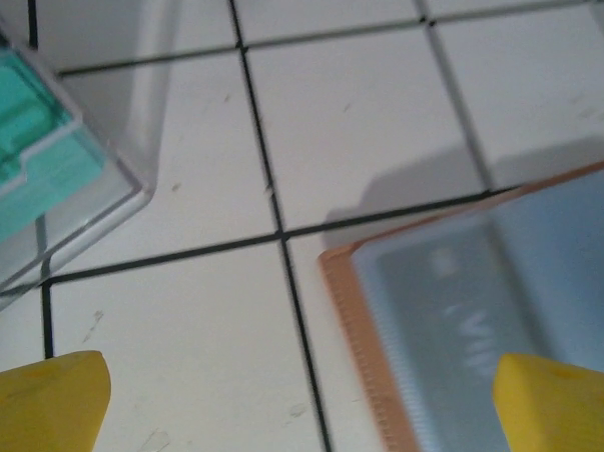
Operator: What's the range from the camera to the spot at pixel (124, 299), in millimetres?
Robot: From the viewpoint of this photo, the spot at pixel (124, 299) is 160 millimetres away.
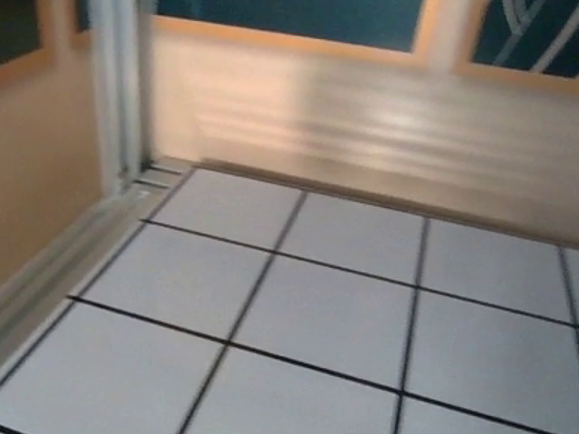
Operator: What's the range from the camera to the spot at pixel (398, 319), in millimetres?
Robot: From the viewpoint of this photo, the spot at pixel (398, 319) is 372 millimetres away.
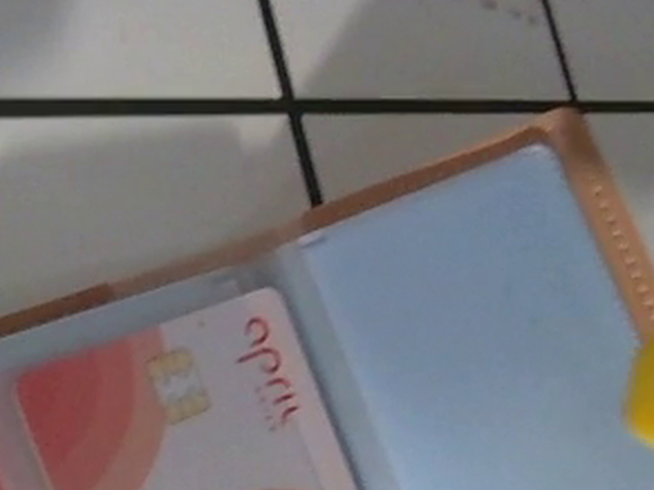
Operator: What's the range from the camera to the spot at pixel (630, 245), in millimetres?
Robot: From the viewpoint of this photo, the spot at pixel (630, 245) is 174 millimetres away.
